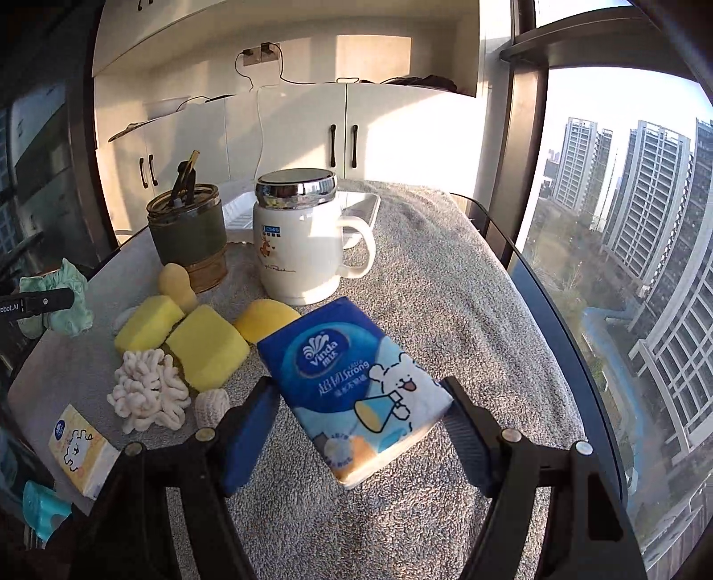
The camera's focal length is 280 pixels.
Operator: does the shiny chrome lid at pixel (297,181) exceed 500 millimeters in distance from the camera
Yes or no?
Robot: No
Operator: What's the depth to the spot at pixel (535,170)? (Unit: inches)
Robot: 22.4 inches
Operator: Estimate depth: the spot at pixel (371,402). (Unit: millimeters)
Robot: 92 millimeters
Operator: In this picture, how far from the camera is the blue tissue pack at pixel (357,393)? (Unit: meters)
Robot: 0.094 meters
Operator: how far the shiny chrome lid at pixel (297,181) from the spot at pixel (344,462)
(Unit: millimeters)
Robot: 201 millimeters
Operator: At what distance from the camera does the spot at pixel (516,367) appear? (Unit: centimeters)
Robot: 20.8 centimeters
